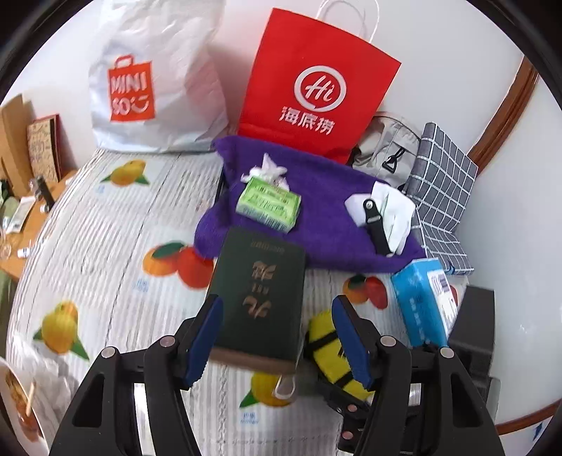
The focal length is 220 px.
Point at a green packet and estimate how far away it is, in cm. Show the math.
Position in the image: (274, 206)
Opposite edges: (241, 193), (297, 216)
Apparent size = sqrt((297 - 241)**2 + (216 - 193)**2) = 61 px
Actual size ~ 7.5 cm
Distance = focal length * actual size / apparent size = 220 * 7.5 / 61 = 27.0 cm
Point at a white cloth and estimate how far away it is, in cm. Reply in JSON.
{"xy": [395, 206], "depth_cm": 30.8}
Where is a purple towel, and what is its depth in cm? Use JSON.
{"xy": [325, 230], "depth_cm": 31.0}
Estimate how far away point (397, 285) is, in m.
0.290
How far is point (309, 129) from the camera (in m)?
0.345
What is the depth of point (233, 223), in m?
0.263
